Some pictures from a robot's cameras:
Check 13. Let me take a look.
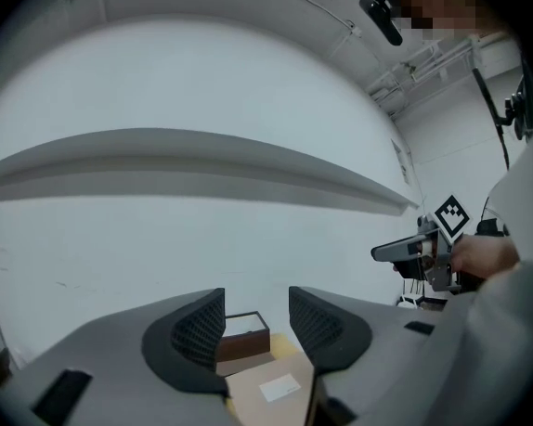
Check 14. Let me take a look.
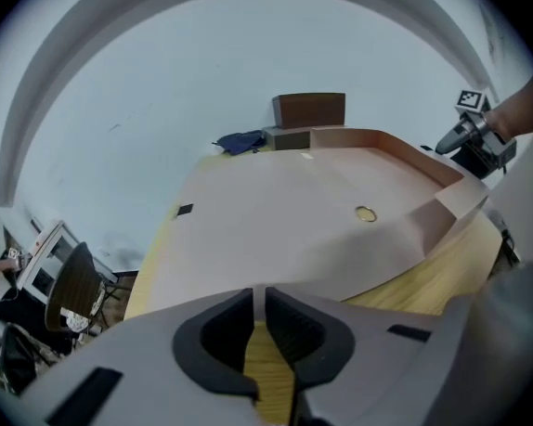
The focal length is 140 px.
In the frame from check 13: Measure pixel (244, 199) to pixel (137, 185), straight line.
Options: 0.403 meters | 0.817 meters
0.403 meters
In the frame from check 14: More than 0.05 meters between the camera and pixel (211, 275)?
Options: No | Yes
Yes
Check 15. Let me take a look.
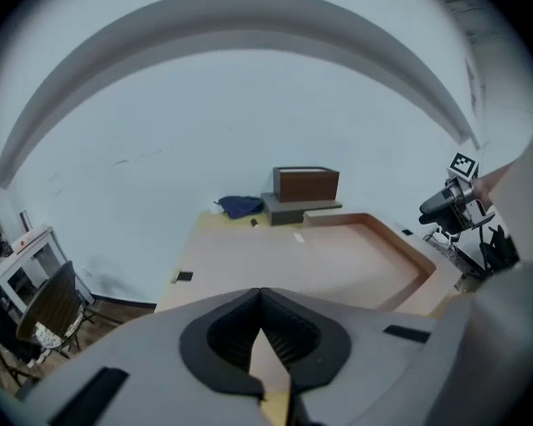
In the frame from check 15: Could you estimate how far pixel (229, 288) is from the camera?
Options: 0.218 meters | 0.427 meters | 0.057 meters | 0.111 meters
0.218 meters
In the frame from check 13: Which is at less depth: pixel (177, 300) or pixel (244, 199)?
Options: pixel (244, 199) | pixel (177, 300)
pixel (177, 300)
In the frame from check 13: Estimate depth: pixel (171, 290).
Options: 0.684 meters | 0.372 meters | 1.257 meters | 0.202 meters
0.372 meters
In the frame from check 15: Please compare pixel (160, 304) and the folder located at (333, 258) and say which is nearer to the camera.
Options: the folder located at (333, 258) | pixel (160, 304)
pixel (160, 304)
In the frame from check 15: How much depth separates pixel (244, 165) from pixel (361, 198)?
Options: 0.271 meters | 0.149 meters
0.149 meters
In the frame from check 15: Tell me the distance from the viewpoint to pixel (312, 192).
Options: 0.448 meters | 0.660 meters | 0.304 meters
0.448 meters
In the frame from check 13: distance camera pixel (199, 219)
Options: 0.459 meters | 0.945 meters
0.459 meters
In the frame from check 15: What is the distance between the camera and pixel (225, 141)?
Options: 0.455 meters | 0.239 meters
0.455 meters
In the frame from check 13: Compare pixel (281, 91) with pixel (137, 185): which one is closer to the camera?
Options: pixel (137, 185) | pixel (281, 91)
pixel (137, 185)
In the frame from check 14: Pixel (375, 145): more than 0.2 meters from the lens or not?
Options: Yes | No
Yes
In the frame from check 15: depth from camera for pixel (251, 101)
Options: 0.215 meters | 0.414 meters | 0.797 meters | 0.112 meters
0.414 meters
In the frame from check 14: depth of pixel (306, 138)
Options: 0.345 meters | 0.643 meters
0.345 meters
